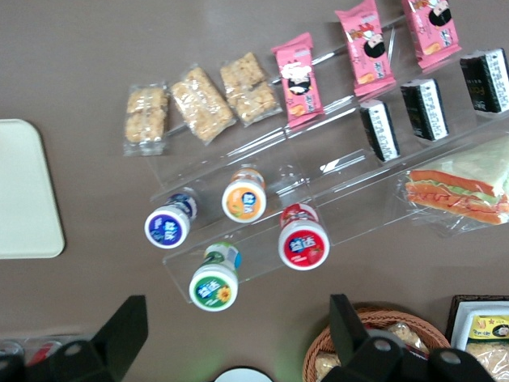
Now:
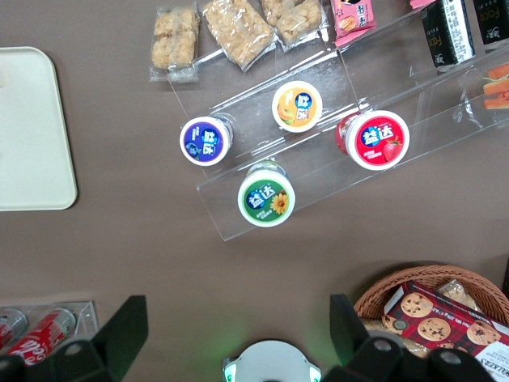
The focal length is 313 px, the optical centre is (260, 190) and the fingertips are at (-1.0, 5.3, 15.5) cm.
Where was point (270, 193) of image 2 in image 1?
[216, 286]
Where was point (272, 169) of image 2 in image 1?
[219, 263]
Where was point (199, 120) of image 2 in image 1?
[161, 212]
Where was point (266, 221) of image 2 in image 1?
[214, 307]
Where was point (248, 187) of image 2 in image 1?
[197, 281]
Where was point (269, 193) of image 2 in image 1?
[214, 287]
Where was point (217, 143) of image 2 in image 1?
[177, 231]
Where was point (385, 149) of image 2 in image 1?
[309, 254]
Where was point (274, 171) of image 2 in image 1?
[220, 268]
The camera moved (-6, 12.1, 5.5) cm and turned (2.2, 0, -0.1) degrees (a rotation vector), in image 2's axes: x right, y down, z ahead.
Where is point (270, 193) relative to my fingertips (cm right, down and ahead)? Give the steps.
Match in image 1: (216, 286)
Lens distortion: small
Corrected for the turn = (216, 286) rotated by (-2.2, 0, 0.1) degrees = (215, 299)
Disparity in y = 299 - 193 = 106 px
Pixels from centre = 299 - 190 = 109 px
Depth = (focal length · move down - pixels from centre · move ahead) / disparity = (313 · 12.1 - 109 · 5.5) / 106 = (3787.3 - 599.5) / 106 = 3187.8 / 106 = 30.1 cm
Right of the camera = (x - centre x) · depth / focal length = (270 - 260) · 30.1 / 313 = 1.0 cm
Down from the camera = (y - centre y) · depth / focal length = (193 - 190) · 30.1 / 313 = 0.3 cm
From the fingertips = (right, down, depth) - fingertips = (1.0, 0.3, 30.1) - (-1.0, 5.3, 15.5) = (2.0, -5.0, 14.6) cm
Between the fingers? no
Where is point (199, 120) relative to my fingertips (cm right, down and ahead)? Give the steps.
Match in image 1: (161, 212)
Lens distortion: small
Corrected for the turn = (161, 212) rotated by (-2.2, 0, 0.1) degrees = (161, 224)
Disparity in y = 224 - 120 = 104 px
Pixels from centre = 224 - 190 = 34 px
Depth = (focal length · move down - pixels from centre · move ahead) / disparity = (313 · 12.1 - 34 · 5.5) / 104 = (3787.3 - 187) / 104 = 3600.3 / 104 = 34.6 cm
Right of the camera = (x - centre x) · depth / focal length = (199 - 260) · 34.6 / 313 = -6.7 cm
Down from the camera = (y - centre y) · depth / focal length = (120 - 190) · 34.6 / 313 = -7.7 cm
From the fingertips = (right, down, depth) - fingertips = (-6.7, -7.7, 34.6) - (-1.0, 5.3, 15.5) = (-5.7, -13.0, 19.1) cm
Between the fingers? no
